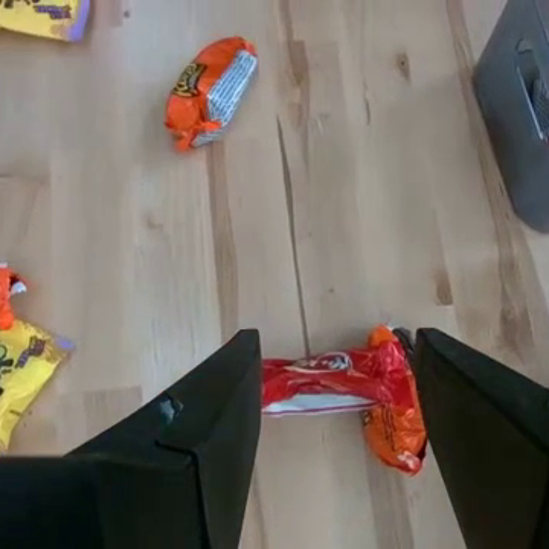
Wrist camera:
In the approach direction, what's the distance between the fingertips and the red packet @ (330, 383)? Give it in millimeters. Roughly is fine. ~112 mm
vertical distance from gripper axis to the red packet @ (330, 383) (tool frame)? Give it in millimeters. Roughly is fine. 81 mm down
